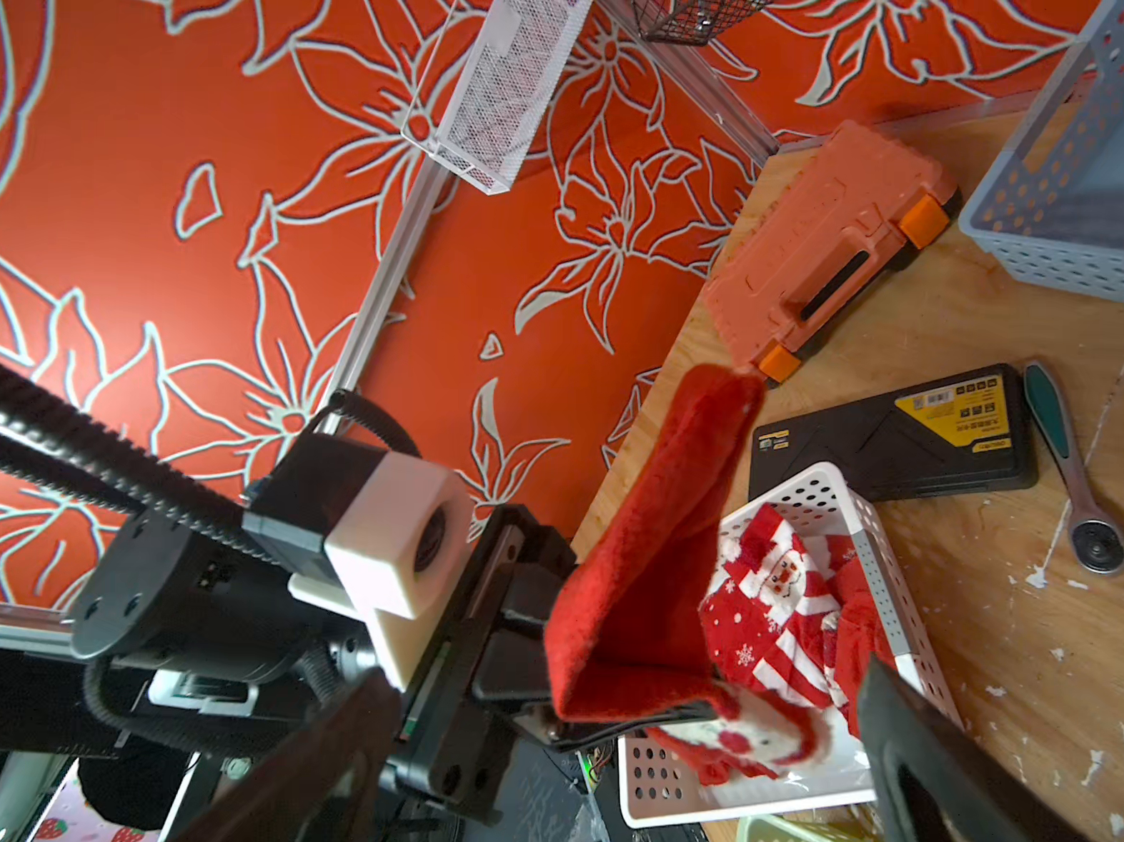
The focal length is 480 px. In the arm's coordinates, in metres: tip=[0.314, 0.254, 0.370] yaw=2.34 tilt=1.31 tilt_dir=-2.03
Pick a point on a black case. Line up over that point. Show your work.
Black case: pixel (897, 462)
Going straight down, the gripper lands at: (1117, 791)
Offset right in the image ≈ -0.037 m
Offset up in the image ≈ 0.212 m
Image right, in the arm's axes = (cos(yaw), sin(yaw)) = (cos(2.34), sin(2.34)) = (-0.696, 0.718)
Image up, in the arm's axes = (-sin(yaw), cos(yaw)) = (-0.718, -0.696)
Move = offset right · image right + offset up · image up = -0.037 · (-0.696, 0.718) + 0.212 · (-0.718, -0.696) = (-0.126, -0.174) m
Goal = tip + move = (0.314, 0.254) + (-0.126, -0.174) = (0.188, 0.080) m
Distance to move = √((-0.126)² + (-0.174)²) = 0.215 m
Already lined up (within 0.02 m)? 0.215 ≥ 0.02, so no
